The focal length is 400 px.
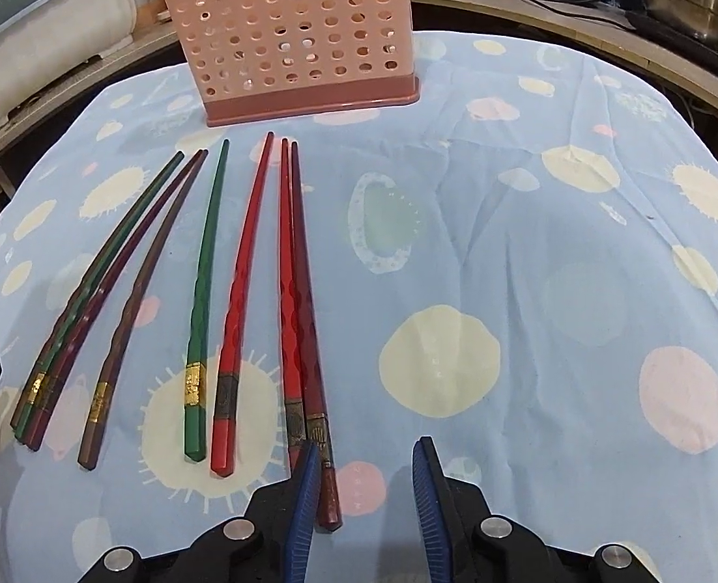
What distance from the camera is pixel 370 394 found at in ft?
0.469

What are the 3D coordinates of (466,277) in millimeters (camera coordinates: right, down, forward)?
(46, -7, 172)

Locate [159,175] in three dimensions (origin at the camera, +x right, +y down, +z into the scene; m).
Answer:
(-0.150, -0.093, 0.274)

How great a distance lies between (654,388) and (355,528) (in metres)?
0.126

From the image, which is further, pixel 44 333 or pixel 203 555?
pixel 44 333

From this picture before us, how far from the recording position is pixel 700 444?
106 millimetres

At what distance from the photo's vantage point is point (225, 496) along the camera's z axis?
0.404 ft

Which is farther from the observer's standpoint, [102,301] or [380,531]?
[102,301]

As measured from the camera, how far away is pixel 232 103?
306mm

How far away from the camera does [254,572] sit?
61 mm

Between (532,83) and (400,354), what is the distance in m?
0.302

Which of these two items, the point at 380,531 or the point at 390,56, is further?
the point at 390,56

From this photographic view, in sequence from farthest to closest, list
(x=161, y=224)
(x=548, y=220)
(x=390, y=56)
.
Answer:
(x=390, y=56), (x=161, y=224), (x=548, y=220)

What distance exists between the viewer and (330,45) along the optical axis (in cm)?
25.9

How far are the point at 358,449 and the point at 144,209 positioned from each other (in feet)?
0.718

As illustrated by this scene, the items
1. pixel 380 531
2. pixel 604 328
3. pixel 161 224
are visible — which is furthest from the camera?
pixel 161 224

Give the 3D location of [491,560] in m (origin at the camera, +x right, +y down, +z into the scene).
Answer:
(0.026, 0.051, 0.062)

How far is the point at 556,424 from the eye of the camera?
125 millimetres

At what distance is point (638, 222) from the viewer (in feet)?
0.593

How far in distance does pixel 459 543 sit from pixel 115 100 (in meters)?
0.595

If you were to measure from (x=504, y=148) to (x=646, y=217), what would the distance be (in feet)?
0.317

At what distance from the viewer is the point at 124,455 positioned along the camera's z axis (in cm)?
13.5

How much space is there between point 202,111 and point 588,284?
0.363m
